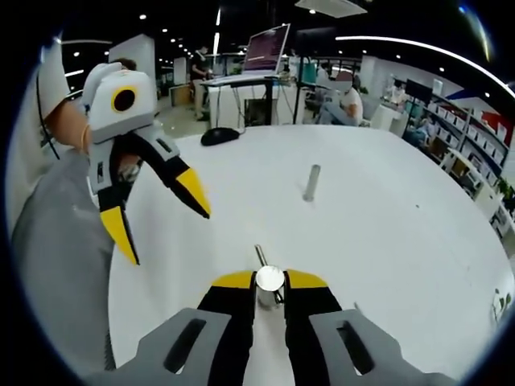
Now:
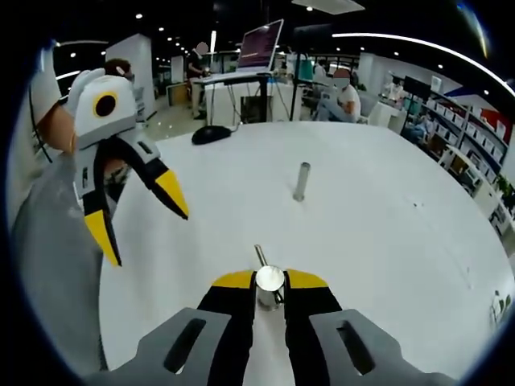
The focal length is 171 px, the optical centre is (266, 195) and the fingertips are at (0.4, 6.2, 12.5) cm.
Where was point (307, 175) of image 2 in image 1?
[317, 177]
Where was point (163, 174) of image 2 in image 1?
[184, 172]
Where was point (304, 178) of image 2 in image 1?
[314, 179]
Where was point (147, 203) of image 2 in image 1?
[156, 202]
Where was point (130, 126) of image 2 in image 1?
[148, 123]
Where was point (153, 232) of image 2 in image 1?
[165, 231]
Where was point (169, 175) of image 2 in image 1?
[190, 174]
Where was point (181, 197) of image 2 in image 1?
[202, 196]
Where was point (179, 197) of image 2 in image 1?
[201, 196]
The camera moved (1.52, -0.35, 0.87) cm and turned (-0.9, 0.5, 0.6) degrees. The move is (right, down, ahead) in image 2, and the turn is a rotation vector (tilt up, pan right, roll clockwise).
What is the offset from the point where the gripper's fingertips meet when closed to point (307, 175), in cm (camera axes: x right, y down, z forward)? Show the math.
Match in image 1: (317, 177)
Lens distortion: small
With the camera's turn undone = (317, 177) rotated by (0.9, -0.5, -0.6) degrees = (315, 174)
Shift in x = 315 - 307 = 8 px, too small to triangulate
Depth ≈ 23.7 cm
Right of the camera ≈ 5.8 cm
Down from the camera ≈ -2.9 cm
Offset = (right, down, depth) - fingertips = (5.8, -2.9, 23.7) - (0.4, 6.2, 12.5) = (5.4, -9.1, 11.2) cm
Is that point where the fingertips would close? no
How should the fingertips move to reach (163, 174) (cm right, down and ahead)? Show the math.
Match in image 1: (184, 172)
Lens distortion: too large to triangulate
Depth ≈ 13.7 cm
Right of the camera ≈ -9.5 cm
Down from the camera ≈ -2.0 cm
Offset = (right, down, depth) - fingertips = (-9.5, -2.0, 13.7) - (0.4, 6.2, 12.5) = (-9.9, -8.2, 1.2) cm
Is that point where the fingertips would close? no
